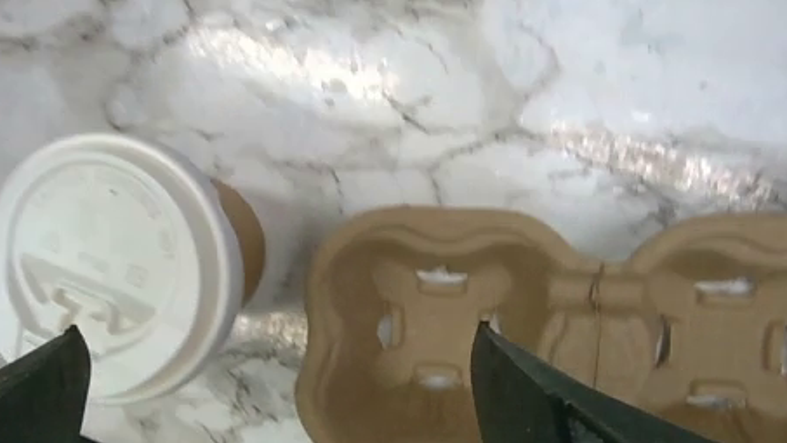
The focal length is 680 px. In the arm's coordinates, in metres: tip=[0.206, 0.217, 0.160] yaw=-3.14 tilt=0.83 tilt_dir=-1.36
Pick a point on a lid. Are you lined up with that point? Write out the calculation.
Lid: pixel (110, 240)
Spot straight below the gripper: (359, 291)
Offset right in the picture ≈ -0.067 m
Offset up in the picture ≈ 0.023 m
Picture right, in the arm's axes = (cos(yaw), sin(yaw)) = (cos(-3.14), sin(-3.14)) = (-1.000, -0.002)
Picture up, in the arm's axes = (-sin(yaw), cos(yaw)) = (0.002, -1.000)
Move = offset right * picture right + offset up * picture up = -0.067 * (-1.000, -0.002) + 0.023 * (0.002, -1.000) = (0.067, -0.023) m
Goal = tip + move = (0.206, 0.217) + (0.067, -0.023) = (0.273, 0.194) m
Distance to move = sqrt(0.067^2 + (-0.023)^2) = 0.071 m
Lined up (within 0.02 m)? 0.071 >= 0.02, so no
